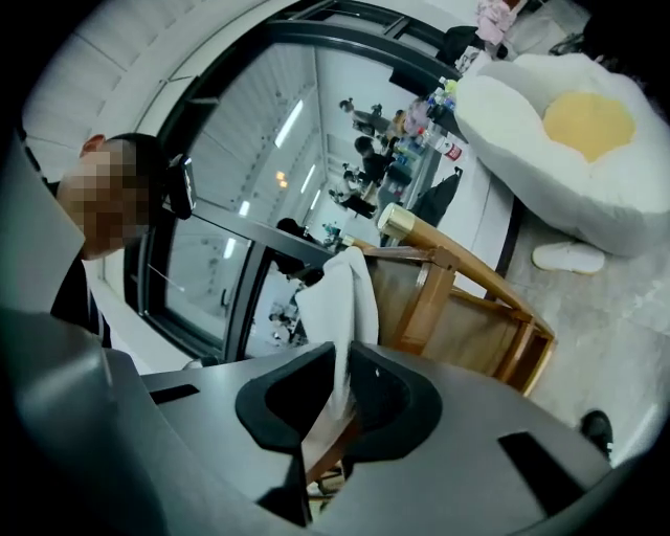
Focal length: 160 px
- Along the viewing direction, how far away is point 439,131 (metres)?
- 0.71 metres
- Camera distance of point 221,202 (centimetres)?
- 234 centimetres
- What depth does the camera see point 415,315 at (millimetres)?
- 93 millimetres
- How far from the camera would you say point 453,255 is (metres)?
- 0.09 metres
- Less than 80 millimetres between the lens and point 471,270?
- no
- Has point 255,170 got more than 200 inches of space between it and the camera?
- no
